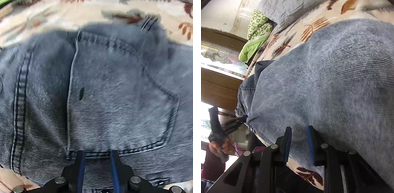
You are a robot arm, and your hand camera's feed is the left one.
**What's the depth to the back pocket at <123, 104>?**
Maybe 5 inches.

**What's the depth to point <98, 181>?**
Maybe 4 inches.

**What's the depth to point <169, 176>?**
Maybe 4 inches.

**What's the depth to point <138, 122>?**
Maybe 5 inches.

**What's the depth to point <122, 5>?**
Maybe 12 inches.

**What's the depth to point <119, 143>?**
Maybe 4 inches.

